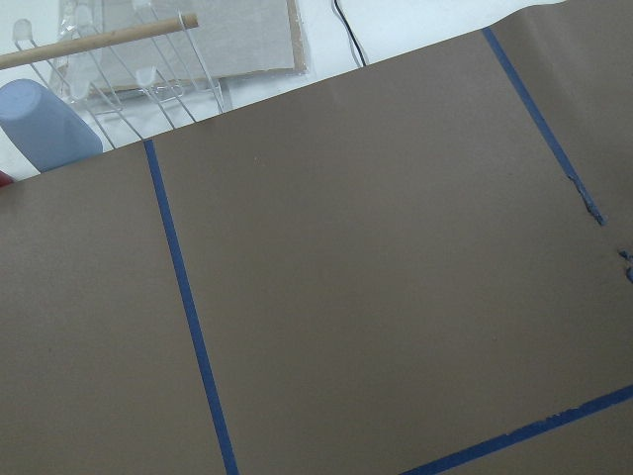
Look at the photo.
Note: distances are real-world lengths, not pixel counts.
Point (295, 291) lies at a distance from point (550, 199) of about 27.0 cm.
Point (550, 199) lies at roughly 45.9 cm from the camera.
The depth at point (413, 312) is 43.3 cm.
From the camera's viewpoint, the closer of point (577, 381) and point (222, 117) is point (577, 381).
Point (509, 246) has a depth from the camera of 44.7 cm.
Along the camera's viewing axis, point (193, 259) is 46.0 cm out.
Along the camera's viewing axis, point (295, 291) is 44.5 cm out.
